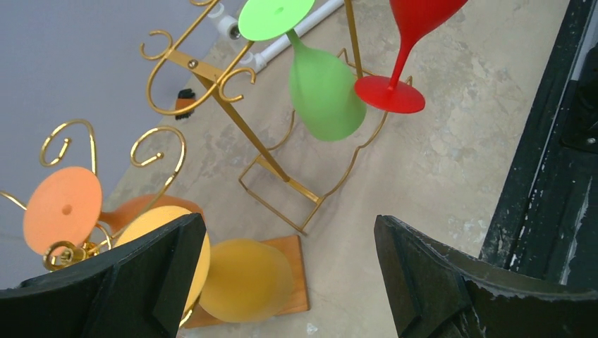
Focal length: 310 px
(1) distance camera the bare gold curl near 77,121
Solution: 27.8 cm
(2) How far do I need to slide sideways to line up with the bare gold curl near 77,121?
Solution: Left: 20.0 cm
